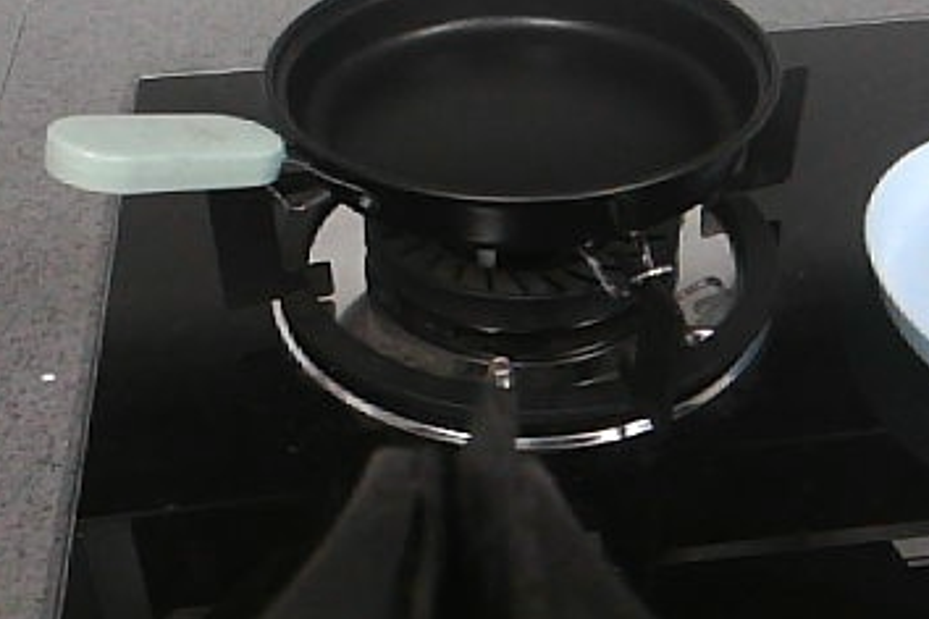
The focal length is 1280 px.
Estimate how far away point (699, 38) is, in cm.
44.5
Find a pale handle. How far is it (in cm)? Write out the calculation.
Position in the image: (127, 153)
Edges: (45, 153), (284, 153)
Apparent size = 284 - 45 = 239 px
True size ≈ 6.2 cm
Depth = focal length * true size / apparent size = 1280 * 6.2 / 239 = 33.2 cm
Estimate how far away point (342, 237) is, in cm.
45.7
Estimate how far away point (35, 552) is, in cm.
37.3
